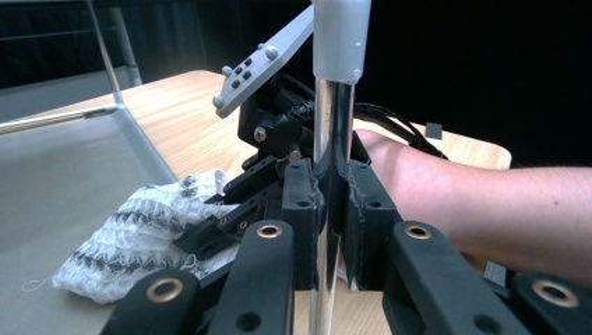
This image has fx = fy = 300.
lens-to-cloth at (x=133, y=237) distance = 20 cm
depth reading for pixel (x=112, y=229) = 21 cm
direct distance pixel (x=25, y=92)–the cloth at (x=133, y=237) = 164 cm
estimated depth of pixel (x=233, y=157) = 36 cm
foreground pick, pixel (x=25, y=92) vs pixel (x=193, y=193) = pixel (x=193, y=193)
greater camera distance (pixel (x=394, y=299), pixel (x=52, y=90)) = pixel (x=52, y=90)
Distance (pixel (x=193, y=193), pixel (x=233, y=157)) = 14 cm
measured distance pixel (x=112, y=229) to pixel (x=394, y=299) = 20 cm
